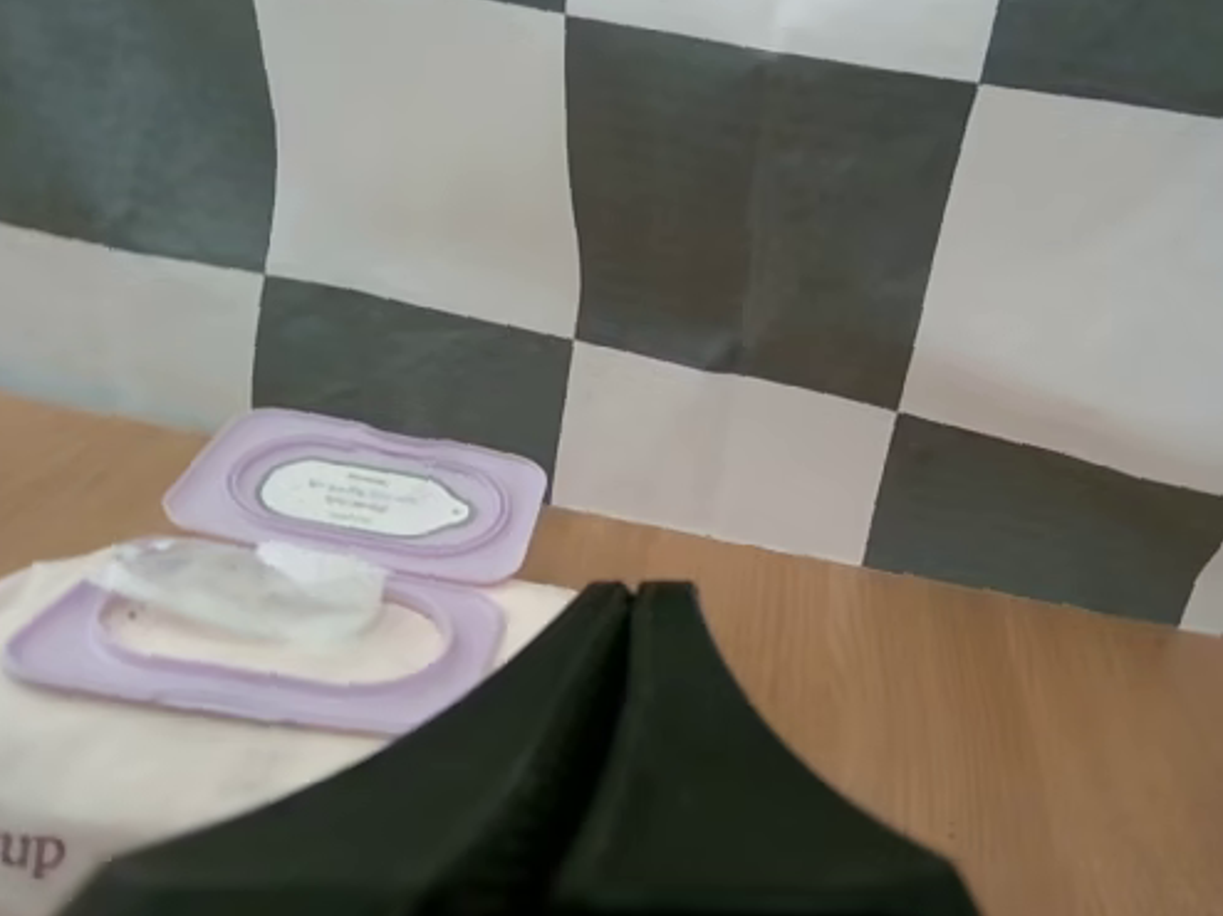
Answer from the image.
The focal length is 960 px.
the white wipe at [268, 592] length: 7.5 cm
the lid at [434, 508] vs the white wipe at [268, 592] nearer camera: the white wipe
